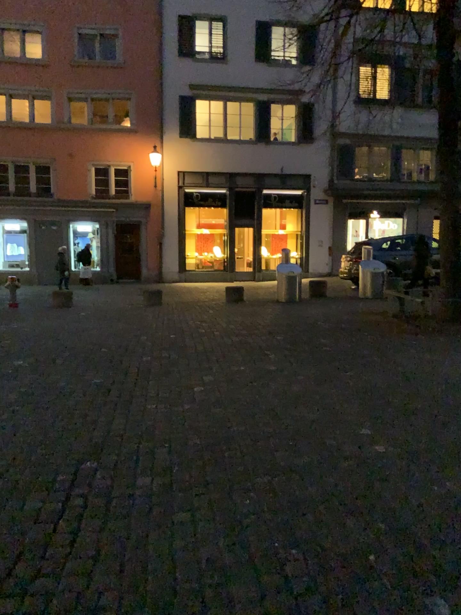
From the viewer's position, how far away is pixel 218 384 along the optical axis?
4.53m

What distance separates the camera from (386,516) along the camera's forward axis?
235 cm

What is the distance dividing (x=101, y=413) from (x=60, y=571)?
1.85 m

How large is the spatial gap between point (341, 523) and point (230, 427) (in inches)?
51.1

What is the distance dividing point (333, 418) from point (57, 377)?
2576 mm

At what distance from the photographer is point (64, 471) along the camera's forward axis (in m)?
2.85

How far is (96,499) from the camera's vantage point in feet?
8.32

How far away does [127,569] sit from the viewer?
1991 mm

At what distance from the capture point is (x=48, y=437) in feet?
10.9

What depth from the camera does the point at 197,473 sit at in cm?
281

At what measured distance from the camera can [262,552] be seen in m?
2.09

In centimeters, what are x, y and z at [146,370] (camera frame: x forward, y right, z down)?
(497, -81, 68)

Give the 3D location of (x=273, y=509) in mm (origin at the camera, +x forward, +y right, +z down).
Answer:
(2420, 210, 992)

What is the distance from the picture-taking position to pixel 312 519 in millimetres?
2334

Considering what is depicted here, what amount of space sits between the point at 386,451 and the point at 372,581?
48.8 inches

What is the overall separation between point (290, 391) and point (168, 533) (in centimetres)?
223

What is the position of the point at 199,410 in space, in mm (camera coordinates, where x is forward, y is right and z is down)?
(3848, -229, 832)
